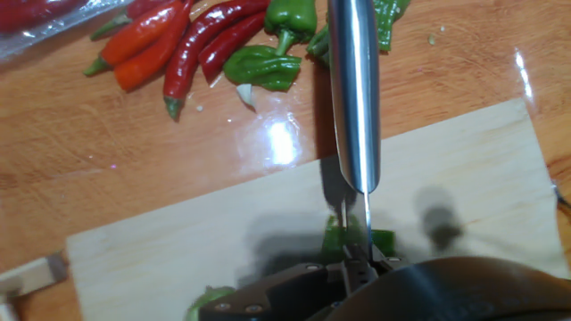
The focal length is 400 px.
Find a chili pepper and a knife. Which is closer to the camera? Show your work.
Chili pepper: at (144, 31), depth: about 28.3 cm
Knife: at (353, 44), depth: about 19.3 cm
Comparison: 19.3 < 28.3
Answer: knife
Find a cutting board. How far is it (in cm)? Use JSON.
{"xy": [462, 197], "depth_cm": 28.6}
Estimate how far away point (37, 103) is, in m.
0.294
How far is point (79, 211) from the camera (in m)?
0.290
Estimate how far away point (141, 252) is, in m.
0.272
